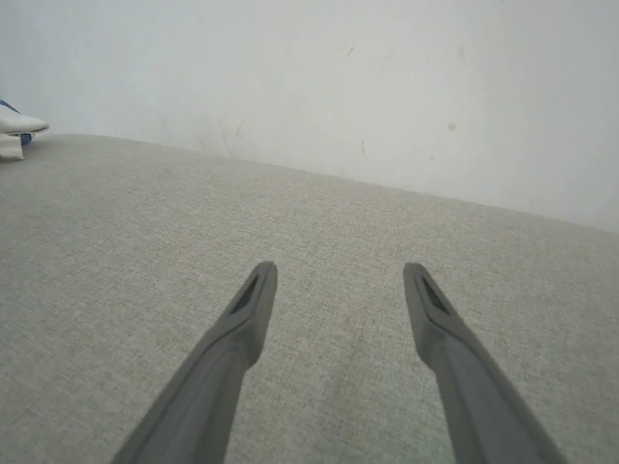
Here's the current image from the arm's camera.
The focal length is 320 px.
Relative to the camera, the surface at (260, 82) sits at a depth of 53.0 cm.
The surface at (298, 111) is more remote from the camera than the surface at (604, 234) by 27.8 cm.
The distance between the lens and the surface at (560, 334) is 14.3 cm.
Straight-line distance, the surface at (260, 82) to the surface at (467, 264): 45.9 cm.
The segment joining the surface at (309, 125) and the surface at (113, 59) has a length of 42.2 cm.
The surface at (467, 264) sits 19.5 cm from the camera.
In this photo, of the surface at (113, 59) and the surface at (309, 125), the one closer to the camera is the surface at (309, 125).
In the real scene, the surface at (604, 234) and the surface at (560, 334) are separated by 16.9 cm, point to point.
